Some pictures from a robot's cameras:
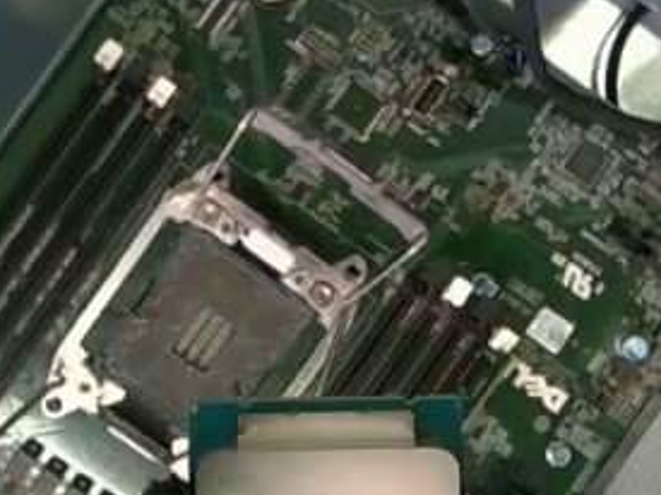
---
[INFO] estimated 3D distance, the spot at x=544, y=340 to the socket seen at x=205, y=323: 11.4 centimeters.
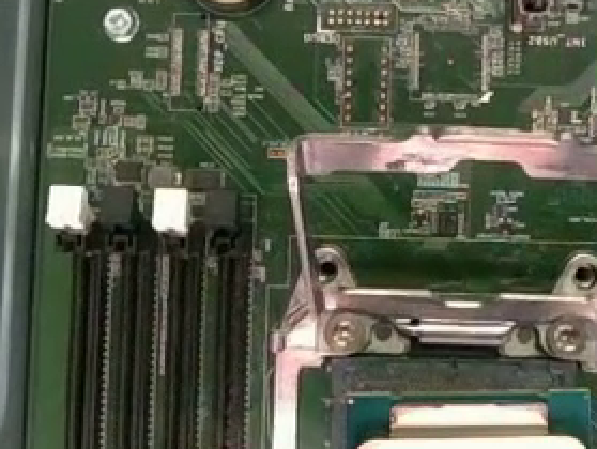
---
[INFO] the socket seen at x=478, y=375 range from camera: 16.1 centimeters.
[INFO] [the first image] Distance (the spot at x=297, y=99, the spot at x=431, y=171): 5.2 centimeters.
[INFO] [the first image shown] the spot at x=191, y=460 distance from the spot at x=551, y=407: 20.4 centimeters.
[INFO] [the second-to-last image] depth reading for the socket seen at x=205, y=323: 32.1 centimeters.
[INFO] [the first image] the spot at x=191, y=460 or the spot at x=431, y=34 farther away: The spot at x=431, y=34.
